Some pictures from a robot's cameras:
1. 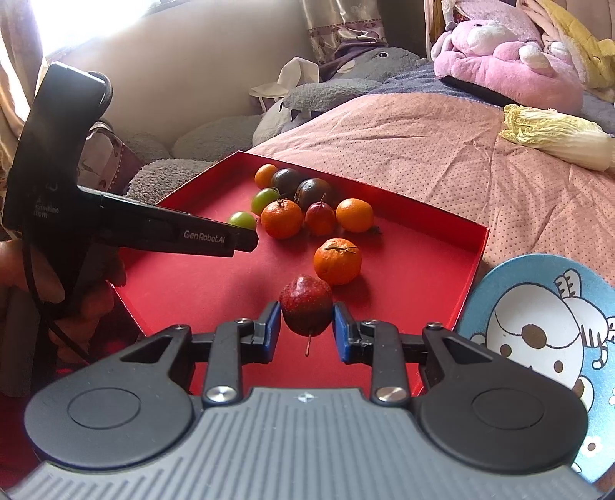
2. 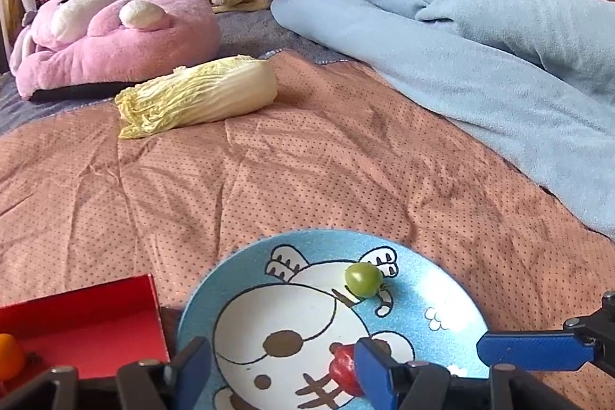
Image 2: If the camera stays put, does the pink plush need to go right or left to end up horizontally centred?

Right.

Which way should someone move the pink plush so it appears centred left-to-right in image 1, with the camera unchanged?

Left.

